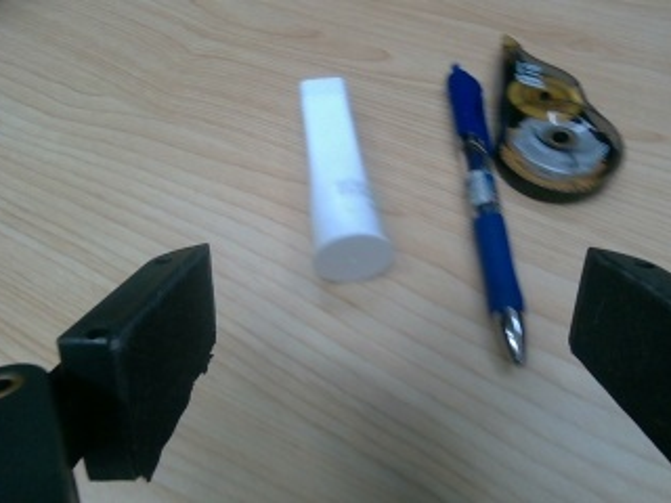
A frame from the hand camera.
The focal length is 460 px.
I need the actual distance from the tape dispenser at x=556, y=130 to the blue pen at x=485, y=210, not the on-screen one. I need it in mm. Just the number.
=> 51
Estimate the distance between the camera and the white tube at x=344, y=193. I need it in mm. Just the number.
=> 150
I want to know how far the surface at x=386, y=204 is from the camera. I need it in mm. Just the number.
=> 179
How far is the tape dispenser at x=556, y=130 from me, looking through this camera? I need it in mm. Just the number.
=> 181
What's the straight distance from the surface at x=68, y=166 over to the white tube at x=344, y=193? I need it in mm. Just the number.
=> 124
Less than 400 mm between the lens and the blue pen at x=485, y=210? True or false?
=> true
how far apart the surface at x=256, y=107 and the surface at x=164, y=367
I need it in mm. Just the number.
=> 162
Of the surface at x=164, y=367 and the surface at x=256, y=107, which is a longer way from the camera?
=> surface at x=256, y=107
